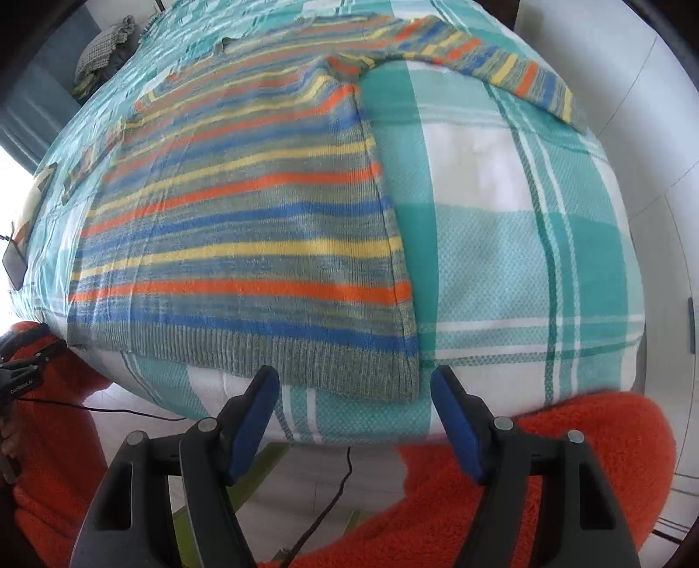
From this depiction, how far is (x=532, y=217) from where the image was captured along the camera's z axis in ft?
0.477

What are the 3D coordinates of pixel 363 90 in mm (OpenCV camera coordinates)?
(10, -193, 191)

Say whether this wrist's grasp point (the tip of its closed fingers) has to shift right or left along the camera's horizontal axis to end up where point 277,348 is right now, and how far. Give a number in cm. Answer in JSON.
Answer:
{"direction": "left", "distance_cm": 4.7}

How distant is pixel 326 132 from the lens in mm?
178

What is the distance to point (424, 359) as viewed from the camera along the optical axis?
148mm

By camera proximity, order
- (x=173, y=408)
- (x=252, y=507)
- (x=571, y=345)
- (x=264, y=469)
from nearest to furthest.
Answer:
(x=571, y=345) < (x=173, y=408) < (x=264, y=469) < (x=252, y=507)

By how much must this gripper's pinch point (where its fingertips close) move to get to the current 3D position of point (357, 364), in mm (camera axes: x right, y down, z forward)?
(1, 0, 21)

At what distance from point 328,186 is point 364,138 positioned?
0.162 ft

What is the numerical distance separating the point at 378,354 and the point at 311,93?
231 millimetres

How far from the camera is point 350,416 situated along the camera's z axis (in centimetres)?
15.7

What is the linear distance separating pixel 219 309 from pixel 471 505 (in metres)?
0.197

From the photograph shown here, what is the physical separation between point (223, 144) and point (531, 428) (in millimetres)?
316

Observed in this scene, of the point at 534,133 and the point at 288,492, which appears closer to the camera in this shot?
the point at 534,133

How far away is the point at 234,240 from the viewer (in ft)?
0.549

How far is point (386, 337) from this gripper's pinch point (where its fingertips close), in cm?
3.0

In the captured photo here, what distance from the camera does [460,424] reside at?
0.254 ft

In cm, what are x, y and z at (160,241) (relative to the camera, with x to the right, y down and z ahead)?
(-16.0, -4.9, 17.8)

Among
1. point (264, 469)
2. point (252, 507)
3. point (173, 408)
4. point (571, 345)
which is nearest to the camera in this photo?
point (571, 345)

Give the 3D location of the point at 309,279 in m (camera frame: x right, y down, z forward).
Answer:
(-0.026, -0.013, 0.157)

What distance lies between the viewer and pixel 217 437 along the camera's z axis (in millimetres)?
65

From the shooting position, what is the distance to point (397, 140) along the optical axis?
0.170 m

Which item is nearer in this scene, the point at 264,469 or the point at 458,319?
the point at 458,319

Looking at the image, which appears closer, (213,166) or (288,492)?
(213,166)

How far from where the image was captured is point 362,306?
0.151m

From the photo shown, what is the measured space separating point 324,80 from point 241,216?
5.45 inches

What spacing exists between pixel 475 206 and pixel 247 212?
0.155 meters

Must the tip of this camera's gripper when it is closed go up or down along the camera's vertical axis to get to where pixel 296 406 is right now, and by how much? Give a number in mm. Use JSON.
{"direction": "down", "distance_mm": 32}
